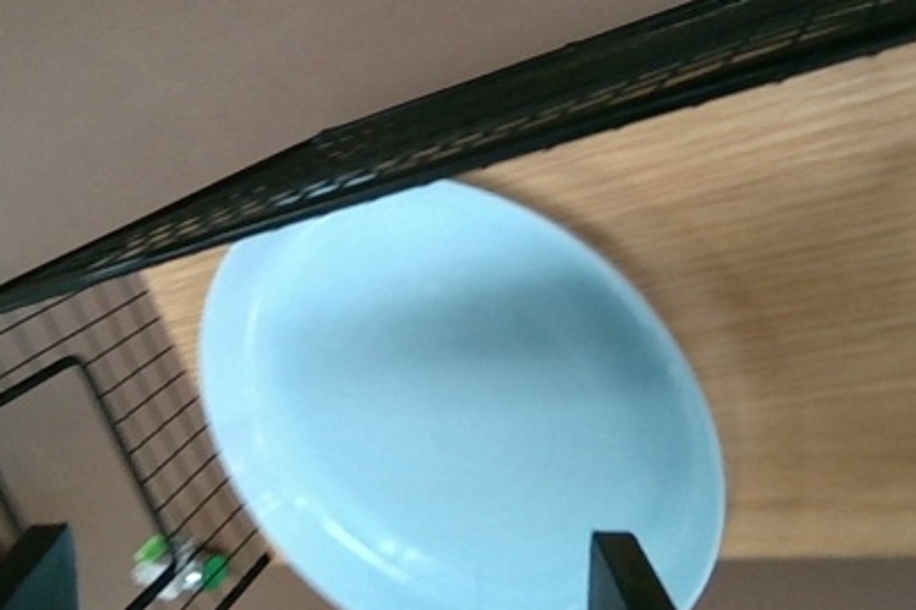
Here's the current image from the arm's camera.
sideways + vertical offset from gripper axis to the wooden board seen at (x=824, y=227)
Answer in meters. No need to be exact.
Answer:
0.12 to the right, 0.06 up
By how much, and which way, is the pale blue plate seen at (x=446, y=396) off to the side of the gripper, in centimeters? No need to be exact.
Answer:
3 to the right
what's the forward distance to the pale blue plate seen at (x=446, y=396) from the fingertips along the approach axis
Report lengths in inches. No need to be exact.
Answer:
5
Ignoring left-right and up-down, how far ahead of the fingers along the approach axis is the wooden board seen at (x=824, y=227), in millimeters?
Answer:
57
